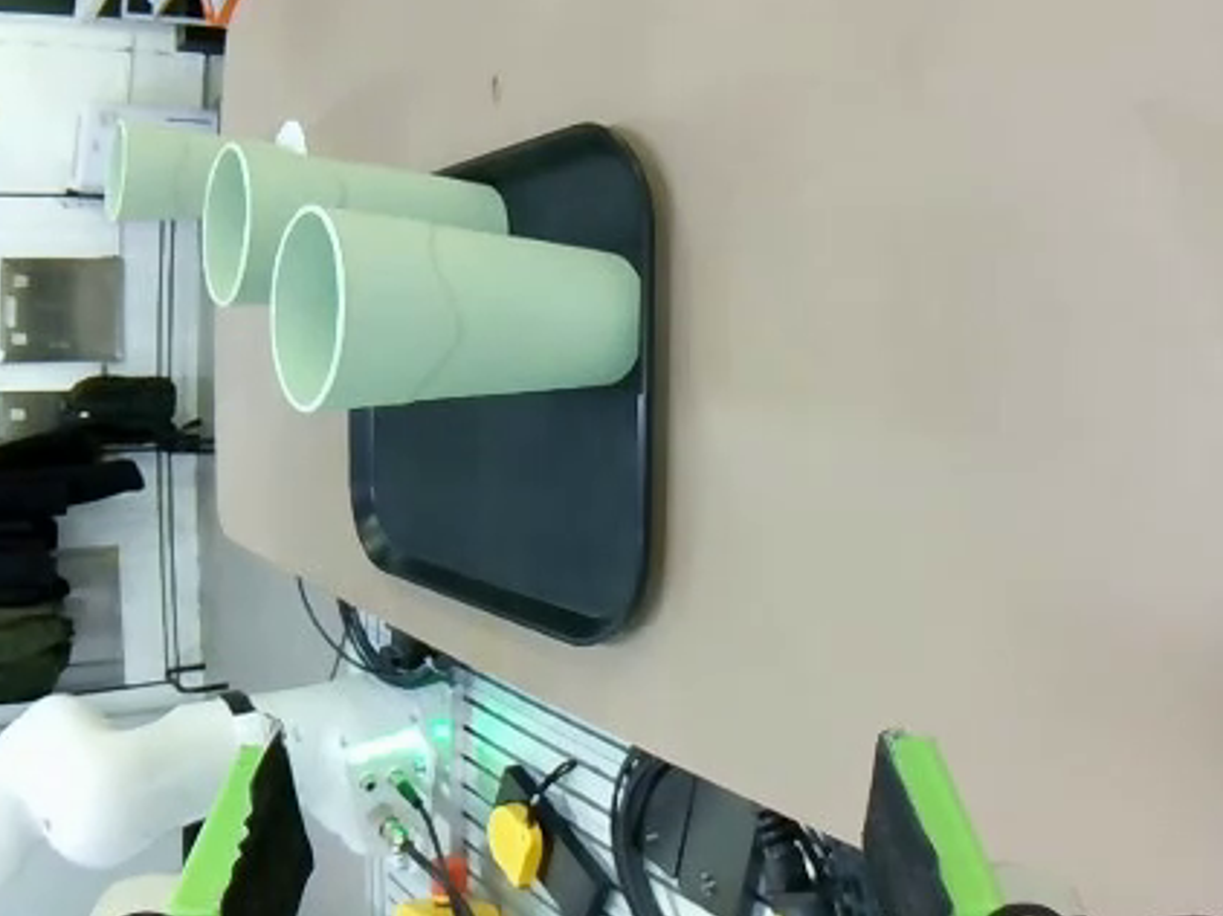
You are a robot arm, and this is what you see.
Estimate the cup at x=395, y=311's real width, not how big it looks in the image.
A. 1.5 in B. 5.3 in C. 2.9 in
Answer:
C.
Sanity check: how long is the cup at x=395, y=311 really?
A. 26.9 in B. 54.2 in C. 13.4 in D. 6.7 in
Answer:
D.
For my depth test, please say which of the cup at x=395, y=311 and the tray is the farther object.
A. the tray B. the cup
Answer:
A.
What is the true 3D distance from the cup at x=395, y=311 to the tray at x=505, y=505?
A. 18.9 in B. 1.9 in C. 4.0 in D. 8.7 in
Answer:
D.
